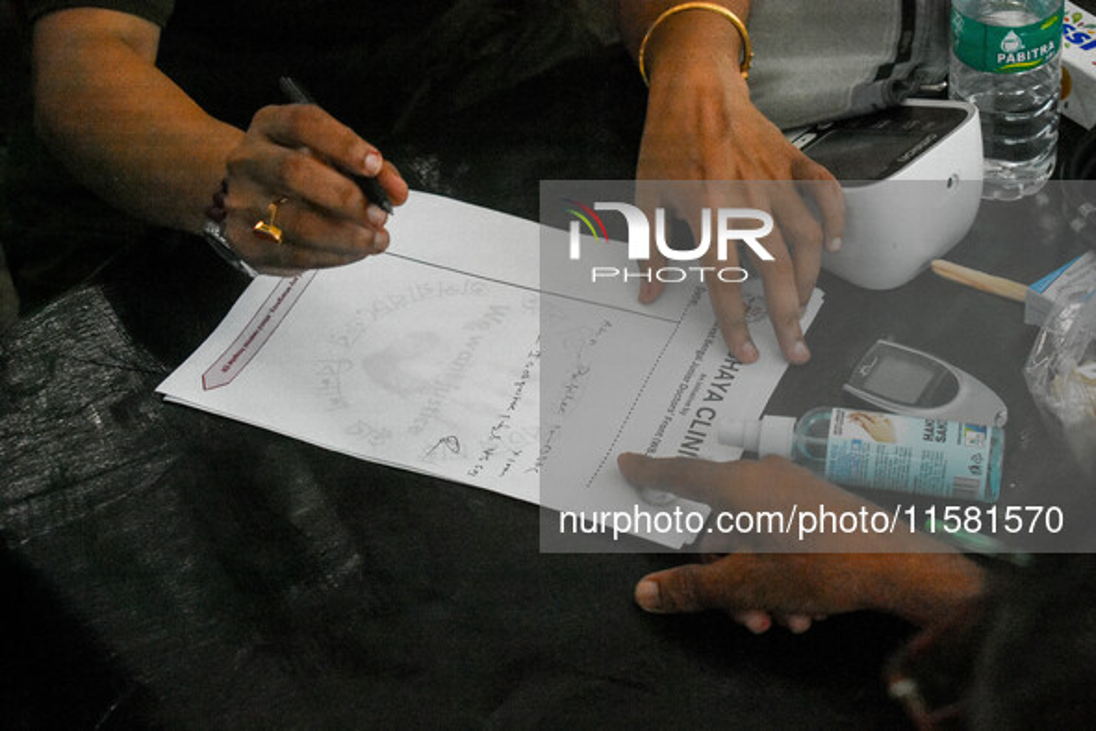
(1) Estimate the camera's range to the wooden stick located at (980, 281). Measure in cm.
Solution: It's 82 centimeters away.
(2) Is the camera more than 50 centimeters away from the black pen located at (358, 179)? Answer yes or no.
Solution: Yes.
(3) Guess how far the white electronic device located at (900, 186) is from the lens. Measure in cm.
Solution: It's 80 centimeters away.
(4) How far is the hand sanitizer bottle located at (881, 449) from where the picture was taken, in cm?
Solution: 75 centimeters from the camera.
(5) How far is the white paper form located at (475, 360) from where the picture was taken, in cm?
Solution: Looks like 83 centimeters.
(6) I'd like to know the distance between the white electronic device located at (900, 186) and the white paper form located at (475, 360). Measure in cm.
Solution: roughly 22 centimeters
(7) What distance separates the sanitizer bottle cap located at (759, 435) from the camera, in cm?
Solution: Roughly 77 centimeters.
